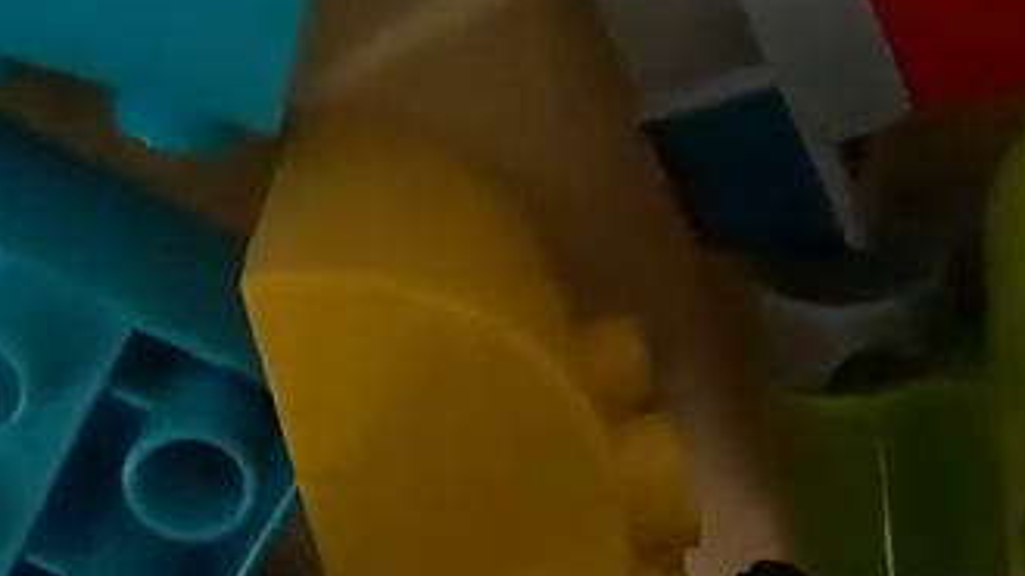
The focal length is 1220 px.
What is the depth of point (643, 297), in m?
0.106
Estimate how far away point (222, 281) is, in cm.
9.1
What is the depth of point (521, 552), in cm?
7.5
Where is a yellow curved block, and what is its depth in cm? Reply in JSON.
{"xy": [453, 515], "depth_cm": 7.4}
